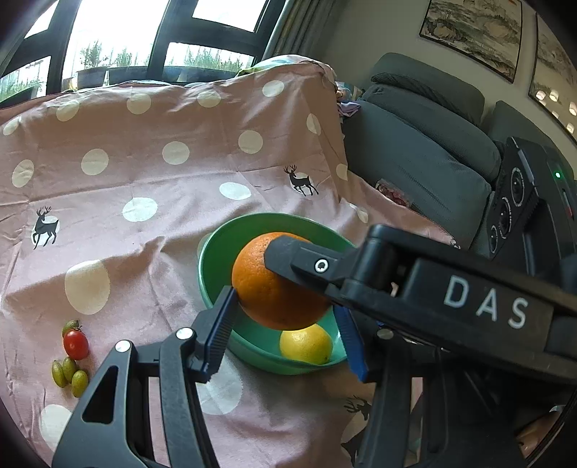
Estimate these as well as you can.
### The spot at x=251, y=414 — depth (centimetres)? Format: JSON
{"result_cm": 13.5}

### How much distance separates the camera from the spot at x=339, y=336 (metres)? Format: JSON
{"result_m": 0.242}

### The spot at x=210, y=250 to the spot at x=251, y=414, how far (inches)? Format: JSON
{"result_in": 6.4}

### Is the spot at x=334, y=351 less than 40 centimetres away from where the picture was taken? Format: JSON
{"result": true}

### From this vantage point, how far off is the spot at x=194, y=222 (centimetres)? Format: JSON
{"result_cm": 33.3}

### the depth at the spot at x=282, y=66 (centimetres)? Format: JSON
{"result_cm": 53.9}

